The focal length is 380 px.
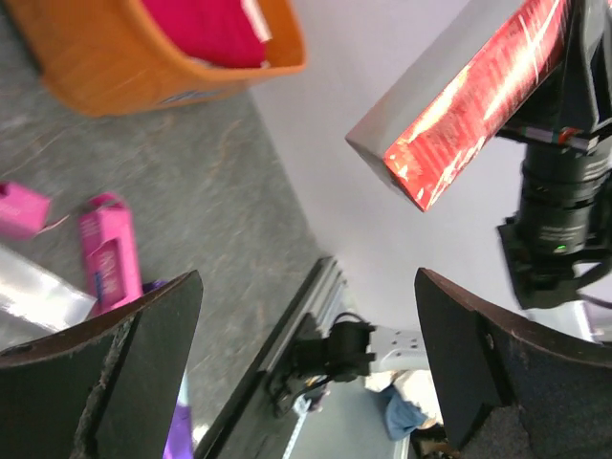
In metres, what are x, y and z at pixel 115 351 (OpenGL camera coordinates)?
(-0.044, -0.027, -0.084)

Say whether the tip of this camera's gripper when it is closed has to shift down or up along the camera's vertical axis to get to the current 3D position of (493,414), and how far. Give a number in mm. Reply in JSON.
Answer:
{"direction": "down", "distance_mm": 23}

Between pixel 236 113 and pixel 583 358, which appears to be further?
pixel 236 113

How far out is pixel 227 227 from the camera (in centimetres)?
59.6

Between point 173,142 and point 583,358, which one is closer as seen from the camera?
point 583,358

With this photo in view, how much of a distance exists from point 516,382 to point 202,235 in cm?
50.7

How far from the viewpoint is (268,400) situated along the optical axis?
0.573m

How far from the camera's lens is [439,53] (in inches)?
8.06

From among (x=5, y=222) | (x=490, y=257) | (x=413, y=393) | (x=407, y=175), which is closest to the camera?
(x=407, y=175)

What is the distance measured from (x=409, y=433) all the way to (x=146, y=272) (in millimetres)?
865

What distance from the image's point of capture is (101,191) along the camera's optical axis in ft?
1.370

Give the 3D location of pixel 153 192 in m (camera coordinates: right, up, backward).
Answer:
(-0.203, 0.049, -0.481)

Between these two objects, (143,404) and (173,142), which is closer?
(143,404)

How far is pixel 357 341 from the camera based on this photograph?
58.9 cm

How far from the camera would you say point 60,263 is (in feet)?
1.180

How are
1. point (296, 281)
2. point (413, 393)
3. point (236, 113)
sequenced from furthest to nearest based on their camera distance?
point (413, 393) → point (296, 281) → point (236, 113)

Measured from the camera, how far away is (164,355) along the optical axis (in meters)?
0.111

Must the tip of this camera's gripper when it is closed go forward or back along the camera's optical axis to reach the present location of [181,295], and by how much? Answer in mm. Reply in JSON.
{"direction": "back", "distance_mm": 24}

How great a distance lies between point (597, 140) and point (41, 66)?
505 millimetres

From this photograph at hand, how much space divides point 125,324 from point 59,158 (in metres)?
0.376

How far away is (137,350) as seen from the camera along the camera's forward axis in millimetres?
94

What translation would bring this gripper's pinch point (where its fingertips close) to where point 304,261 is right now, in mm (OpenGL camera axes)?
(-13, -46, -639)

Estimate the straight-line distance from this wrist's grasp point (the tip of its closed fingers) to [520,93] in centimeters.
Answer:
17.0

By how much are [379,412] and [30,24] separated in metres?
0.975

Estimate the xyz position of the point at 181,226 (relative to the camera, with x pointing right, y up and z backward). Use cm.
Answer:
(-17.7, 0.6, -50.9)

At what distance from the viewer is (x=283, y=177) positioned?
0.801 m

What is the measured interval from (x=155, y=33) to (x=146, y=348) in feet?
0.975
